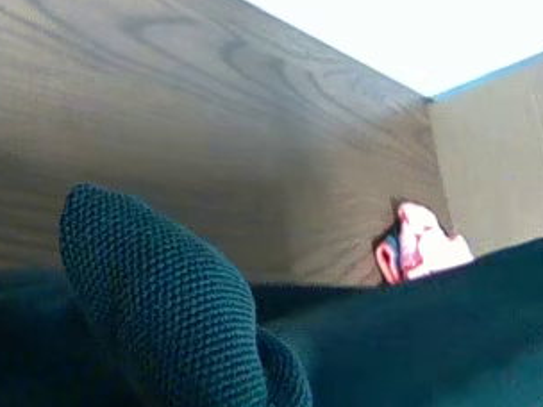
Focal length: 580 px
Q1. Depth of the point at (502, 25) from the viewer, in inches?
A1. It's 35.5 in away.

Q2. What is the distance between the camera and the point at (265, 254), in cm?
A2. Roughly 61.1 cm from the viewpoint.

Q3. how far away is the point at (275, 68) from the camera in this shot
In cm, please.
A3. It's 72.5 cm away.

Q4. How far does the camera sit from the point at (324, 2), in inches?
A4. Roughly 29.6 in.

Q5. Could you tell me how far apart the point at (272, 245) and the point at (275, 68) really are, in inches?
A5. Estimated: 9.2 in.

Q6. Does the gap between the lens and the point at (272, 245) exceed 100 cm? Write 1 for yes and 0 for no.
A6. 0

